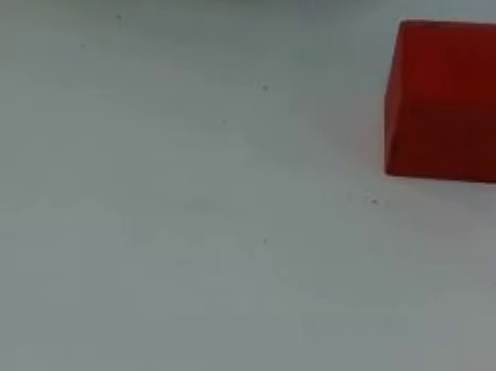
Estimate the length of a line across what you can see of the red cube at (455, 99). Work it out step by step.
Real span ≈ 6.7 cm
Edge pixels: (452, 180), (459, 23)
Span in pixels = √((459 − 452)² + (180 − 23)²) = 157 px
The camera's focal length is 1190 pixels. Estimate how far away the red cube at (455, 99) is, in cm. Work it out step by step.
Distance from the camera = focal length × real span ÷ span in pixels = 1190 × 6.7 ÷ 157 = 50.8 cm
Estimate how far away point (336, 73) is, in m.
0.570
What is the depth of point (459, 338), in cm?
46.9
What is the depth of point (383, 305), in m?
0.481
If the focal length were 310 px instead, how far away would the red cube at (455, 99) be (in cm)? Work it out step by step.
Distance from the camera = focal length × real span ÷ span in pixels = 310 × 6.7 ÷ 157 = 13.2 cm
